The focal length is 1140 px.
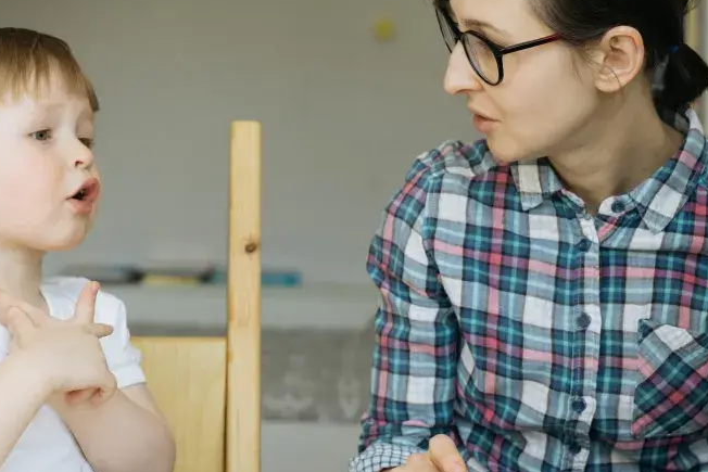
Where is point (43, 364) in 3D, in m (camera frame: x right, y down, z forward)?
(-0.21, 0.09, 0.76)

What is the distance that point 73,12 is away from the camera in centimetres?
412

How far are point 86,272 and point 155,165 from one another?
1.60ft

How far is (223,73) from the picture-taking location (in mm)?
4128

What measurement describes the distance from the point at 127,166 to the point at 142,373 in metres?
3.30

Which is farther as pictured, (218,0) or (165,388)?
(218,0)

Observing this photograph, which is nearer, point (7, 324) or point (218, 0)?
point (7, 324)

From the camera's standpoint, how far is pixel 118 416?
2.85 feet

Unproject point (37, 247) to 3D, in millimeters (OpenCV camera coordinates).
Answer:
(-260, 10, 930)

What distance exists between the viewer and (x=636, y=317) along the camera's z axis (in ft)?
3.43

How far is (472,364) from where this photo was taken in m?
1.09

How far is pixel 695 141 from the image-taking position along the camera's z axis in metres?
1.07

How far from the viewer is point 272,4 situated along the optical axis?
411 cm

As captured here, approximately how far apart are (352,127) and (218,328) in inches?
37.3

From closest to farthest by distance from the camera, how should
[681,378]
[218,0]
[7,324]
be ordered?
[7,324] → [681,378] → [218,0]

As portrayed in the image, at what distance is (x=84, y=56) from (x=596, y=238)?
337 cm

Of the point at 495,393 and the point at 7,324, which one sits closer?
the point at 7,324

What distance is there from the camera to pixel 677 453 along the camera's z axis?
107 cm

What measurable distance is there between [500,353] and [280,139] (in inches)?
122

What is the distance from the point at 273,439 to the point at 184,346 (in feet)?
7.57

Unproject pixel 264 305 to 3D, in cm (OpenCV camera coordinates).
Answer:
(-29, 22, 364)

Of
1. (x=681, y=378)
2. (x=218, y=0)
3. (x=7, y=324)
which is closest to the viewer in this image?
(x=7, y=324)

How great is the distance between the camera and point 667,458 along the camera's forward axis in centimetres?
106
